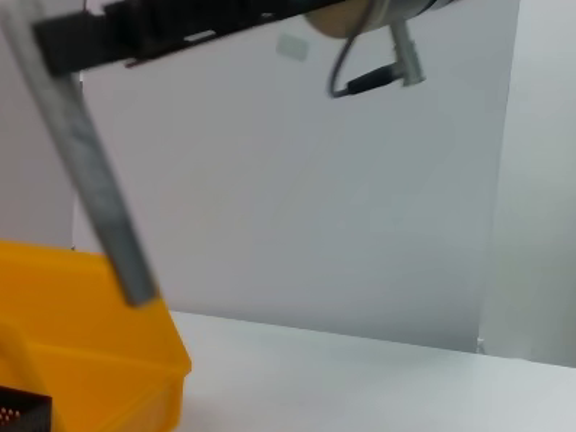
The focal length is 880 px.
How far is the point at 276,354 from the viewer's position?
29.56 inches

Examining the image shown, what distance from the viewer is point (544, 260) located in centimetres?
233.4

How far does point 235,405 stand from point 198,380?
0.179 ft

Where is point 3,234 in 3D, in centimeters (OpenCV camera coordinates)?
(-26.7, 1.7, 85.3)

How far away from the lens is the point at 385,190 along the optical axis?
817mm

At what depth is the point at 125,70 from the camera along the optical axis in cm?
83.2

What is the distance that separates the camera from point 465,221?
81.0 cm

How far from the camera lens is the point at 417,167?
0.809 metres

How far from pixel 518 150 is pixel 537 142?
0.170 feet

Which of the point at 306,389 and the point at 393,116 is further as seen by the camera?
the point at 393,116

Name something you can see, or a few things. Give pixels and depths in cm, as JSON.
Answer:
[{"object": "yellow bin", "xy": [57, 338], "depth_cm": 55.0}]

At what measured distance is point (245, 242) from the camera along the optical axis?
0.844m

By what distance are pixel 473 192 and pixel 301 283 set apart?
0.184 m

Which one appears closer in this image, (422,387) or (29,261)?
(29,261)

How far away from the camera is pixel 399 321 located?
32.90 inches

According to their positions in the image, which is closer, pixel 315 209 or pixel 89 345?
pixel 89 345

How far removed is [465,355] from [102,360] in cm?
36.1

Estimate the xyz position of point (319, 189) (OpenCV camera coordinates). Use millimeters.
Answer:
(30, -25, 825)
